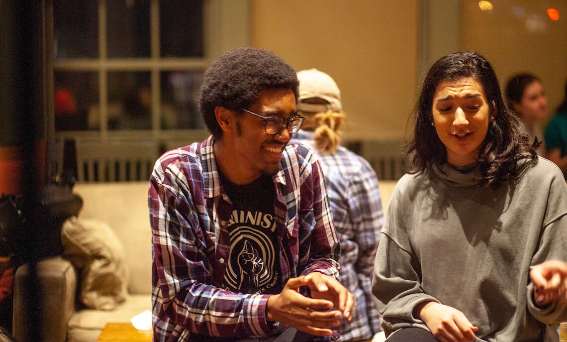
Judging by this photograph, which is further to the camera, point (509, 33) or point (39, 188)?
point (509, 33)

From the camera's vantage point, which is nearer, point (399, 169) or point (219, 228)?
point (219, 228)

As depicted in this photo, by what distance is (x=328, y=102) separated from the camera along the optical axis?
2248 mm

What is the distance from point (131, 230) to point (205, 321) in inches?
70.9

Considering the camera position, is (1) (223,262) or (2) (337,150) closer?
(1) (223,262)

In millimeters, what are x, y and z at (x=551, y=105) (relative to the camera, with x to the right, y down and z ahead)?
(1616, -396, 3260)

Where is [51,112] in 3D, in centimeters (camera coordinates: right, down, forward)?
(-110, -28, 256)

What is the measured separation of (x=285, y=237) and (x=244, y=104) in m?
0.36

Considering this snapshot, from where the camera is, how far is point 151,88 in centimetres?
363

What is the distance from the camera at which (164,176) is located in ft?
4.37

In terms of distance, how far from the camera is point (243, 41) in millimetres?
3404

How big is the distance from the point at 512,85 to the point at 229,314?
254 cm

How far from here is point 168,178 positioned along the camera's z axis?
133 centimetres

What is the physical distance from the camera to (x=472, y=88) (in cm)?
139

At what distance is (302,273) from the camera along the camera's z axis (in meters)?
1.43

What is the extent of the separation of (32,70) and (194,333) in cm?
149

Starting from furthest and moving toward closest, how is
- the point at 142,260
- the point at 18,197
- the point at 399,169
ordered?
the point at 399,169
the point at 142,260
the point at 18,197

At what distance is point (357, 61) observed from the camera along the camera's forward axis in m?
3.45

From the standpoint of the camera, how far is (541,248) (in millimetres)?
1289

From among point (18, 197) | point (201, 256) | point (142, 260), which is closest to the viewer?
point (201, 256)

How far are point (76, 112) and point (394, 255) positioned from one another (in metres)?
2.62

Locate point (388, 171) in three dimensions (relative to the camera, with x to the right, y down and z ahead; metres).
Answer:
(0.70, 0.00, 3.60)

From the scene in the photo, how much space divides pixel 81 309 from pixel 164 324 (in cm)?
140
